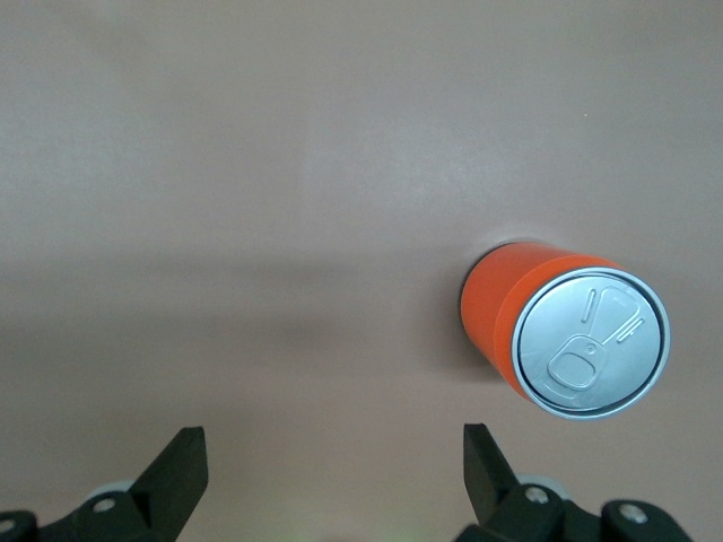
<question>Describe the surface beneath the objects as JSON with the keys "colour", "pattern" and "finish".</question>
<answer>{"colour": "greyish beige", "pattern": "plain", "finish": "smooth and slightly shiny"}</answer>
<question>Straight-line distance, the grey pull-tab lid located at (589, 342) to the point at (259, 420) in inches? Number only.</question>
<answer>19.0</answer>
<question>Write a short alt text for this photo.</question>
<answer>An orange can with a silver top stands on a plain, light greyish surface, with black gripper fingers below it.</answer>
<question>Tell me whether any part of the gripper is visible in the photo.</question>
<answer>Yes, two black gripper fingers are visible at the bottom edge.</answer>
